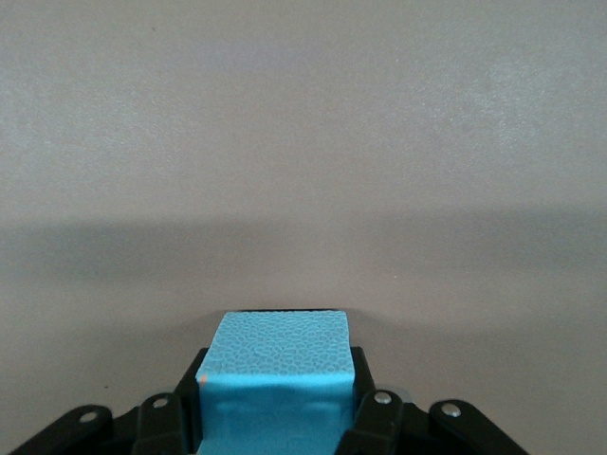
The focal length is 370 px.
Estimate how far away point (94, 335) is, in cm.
19.1
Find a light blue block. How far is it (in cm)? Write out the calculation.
Location: (275, 376)
Endpoints: (199, 382), (353, 382)
Apparent span = 353 - 199 = 154 px
Real span: about 5.2 cm
Distance from the camera = focal length * real span / apparent span = 370 * 5.2 / 154 = 12.5 cm
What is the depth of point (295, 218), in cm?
18.1
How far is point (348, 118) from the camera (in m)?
0.174
